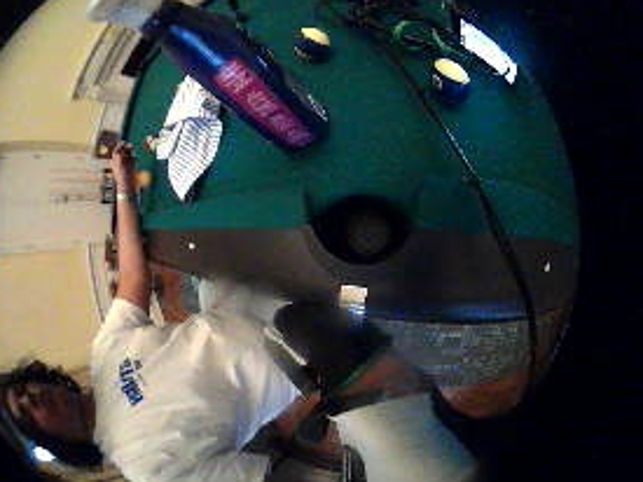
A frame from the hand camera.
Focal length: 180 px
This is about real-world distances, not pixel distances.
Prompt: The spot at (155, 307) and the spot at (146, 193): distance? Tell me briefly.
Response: Roughly 250.0cm.

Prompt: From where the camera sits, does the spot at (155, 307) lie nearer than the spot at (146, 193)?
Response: no

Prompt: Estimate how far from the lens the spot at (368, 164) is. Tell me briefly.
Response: About 22.2cm from the camera.

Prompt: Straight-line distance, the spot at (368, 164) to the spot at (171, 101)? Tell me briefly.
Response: Roughly 65.9cm in a straight line.

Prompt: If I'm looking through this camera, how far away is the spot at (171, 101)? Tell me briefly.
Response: Depth: 36.0cm.

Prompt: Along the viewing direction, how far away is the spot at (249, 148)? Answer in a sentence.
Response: The spot at (249, 148) sits about 27.5cm away.

